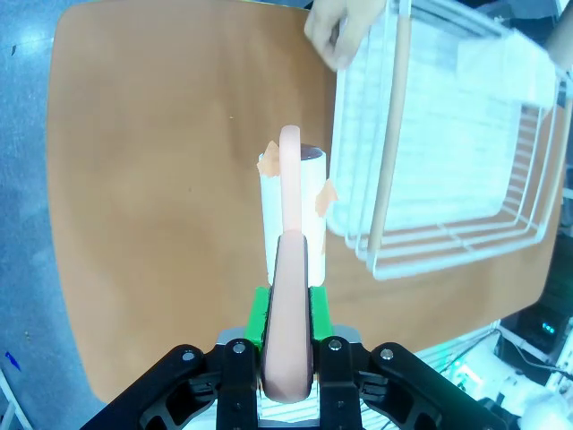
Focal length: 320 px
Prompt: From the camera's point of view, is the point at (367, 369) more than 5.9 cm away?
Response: yes

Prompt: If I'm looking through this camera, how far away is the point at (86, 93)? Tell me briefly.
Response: 32.8 cm.

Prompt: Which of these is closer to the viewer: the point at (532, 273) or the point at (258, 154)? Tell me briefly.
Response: The closer one is the point at (258, 154).

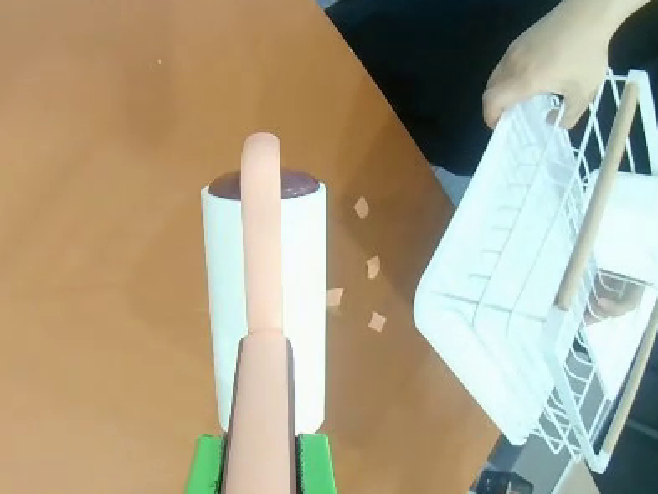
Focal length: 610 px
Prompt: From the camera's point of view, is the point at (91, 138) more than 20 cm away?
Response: yes

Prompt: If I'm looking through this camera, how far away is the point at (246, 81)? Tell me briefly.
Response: 54.4 cm.

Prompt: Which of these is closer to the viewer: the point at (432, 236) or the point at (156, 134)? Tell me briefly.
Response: The closer one is the point at (156, 134).

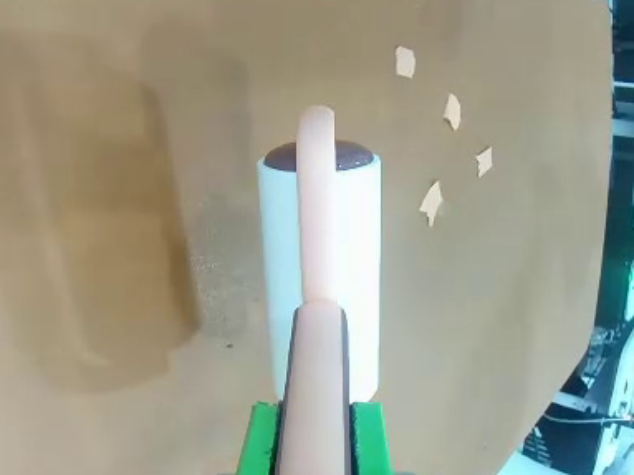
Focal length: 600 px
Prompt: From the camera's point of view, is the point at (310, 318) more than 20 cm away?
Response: no

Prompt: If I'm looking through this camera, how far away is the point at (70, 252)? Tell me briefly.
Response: 21.8 cm.

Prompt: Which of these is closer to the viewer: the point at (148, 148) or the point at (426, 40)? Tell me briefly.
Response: The closer one is the point at (148, 148).

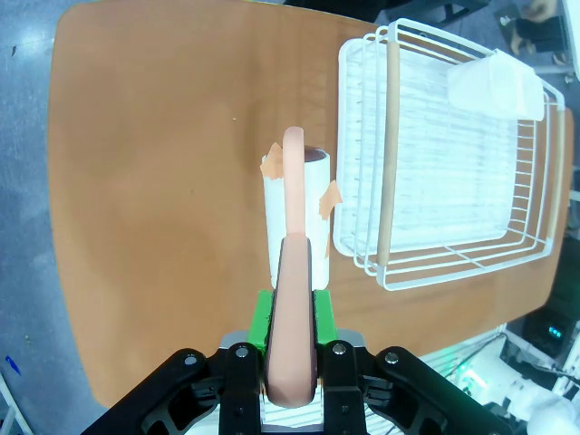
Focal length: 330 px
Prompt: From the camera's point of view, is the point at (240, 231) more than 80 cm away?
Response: no

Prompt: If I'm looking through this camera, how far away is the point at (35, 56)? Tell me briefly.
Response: 89.2 cm.

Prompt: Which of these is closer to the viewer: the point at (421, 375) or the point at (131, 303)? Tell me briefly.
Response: The closer one is the point at (421, 375).

